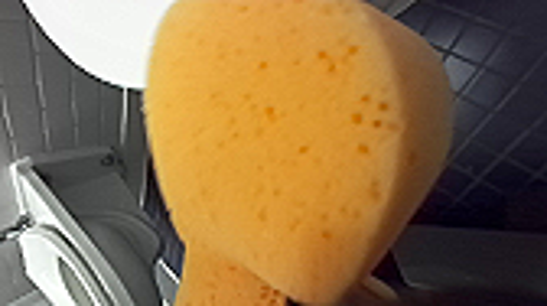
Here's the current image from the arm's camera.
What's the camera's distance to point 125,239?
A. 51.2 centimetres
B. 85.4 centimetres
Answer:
B.
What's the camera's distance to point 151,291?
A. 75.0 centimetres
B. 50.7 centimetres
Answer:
A.
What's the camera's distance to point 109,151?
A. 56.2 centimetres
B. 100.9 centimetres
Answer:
B.
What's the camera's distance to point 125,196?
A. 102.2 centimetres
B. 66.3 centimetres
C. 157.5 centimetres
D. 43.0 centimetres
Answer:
A.
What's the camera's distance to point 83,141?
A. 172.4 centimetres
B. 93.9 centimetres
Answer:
B.
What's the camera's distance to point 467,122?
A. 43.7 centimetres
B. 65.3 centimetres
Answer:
A.
